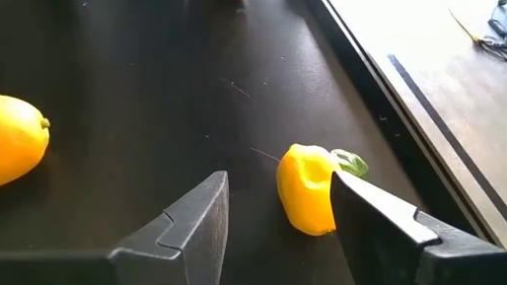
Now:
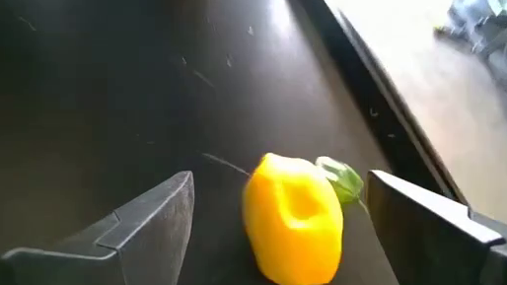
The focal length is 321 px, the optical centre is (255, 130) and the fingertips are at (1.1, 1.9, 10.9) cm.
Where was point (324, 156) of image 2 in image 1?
[338, 148]
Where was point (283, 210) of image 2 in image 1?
[303, 178]
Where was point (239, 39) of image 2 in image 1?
[273, 65]
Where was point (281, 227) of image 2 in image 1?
[302, 189]
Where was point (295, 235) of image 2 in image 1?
[312, 193]
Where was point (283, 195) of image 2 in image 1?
[303, 168]
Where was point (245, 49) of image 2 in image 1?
[278, 72]
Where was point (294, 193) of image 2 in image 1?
[310, 167]
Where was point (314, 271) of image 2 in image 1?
[326, 220]
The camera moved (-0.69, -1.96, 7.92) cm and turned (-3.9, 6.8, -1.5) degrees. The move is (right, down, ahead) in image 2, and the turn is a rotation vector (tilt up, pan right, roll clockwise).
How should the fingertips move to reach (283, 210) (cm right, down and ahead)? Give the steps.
Match in image 1: (303, 178)
Lens distortion: small
With the camera's turn undone = (303, 178) rotated by (3.9, -6.8, 1.5) degrees = (263, 156)
Disparity in y = 156 - 210 = -54 px
Pixels from centre = 156 - 130 = 26 px
Depth = (focal length · move down - pixels from centre · move ahead) / disparity = (321 · (-1.96) - 26 · 7.92) / (-54) = (-629.16 - 205.92) / (-54) = -835.08 / (-54) = 15.5 cm
Right of the camera = (x - centre x) · depth / focal length = (283 - 255) · 15.5 / 321 = 1.4 cm
Down from the camera = (y - centre y) · depth / focal length = (210 - 130) · 15.5 / 321 = 3.9 cm
Offset = (right, down, depth) - fingertips = (1.4, 3.9, 15.5) - (1.1, 1.9, 10.9) = (0.3, 2.0, 4.6) cm
If I closed now, would that point be between the fingertips? no
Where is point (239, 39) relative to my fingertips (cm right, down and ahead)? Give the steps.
Match in image 1: (273, 65)
Lens distortion: small
With the camera's turn undone = (273, 65) rotated by (3.9, -6.8, 1.5) degrees = (237, 42)
Disparity in y = 42 - 39 = 3 px, too small to triangulate
Estimated depth ≈ 27.5 cm
Right of the camera = (x - centre x) · depth / focal length = (239 - 255) · 27.5 / 321 = -1.4 cm
Down from the camera = (y - centre y) · depth / focal length = (39 - 130) · 27.5 / 321 = -7.8 cm
Offset = (right, down, depth) - fingertips = (-1.4, -7.8, 27.5) - (1.1, 1.9, 10.9) = (-2.5, -9.7, 16.6) cm
If I closed now, would that point be between the fingertips? no
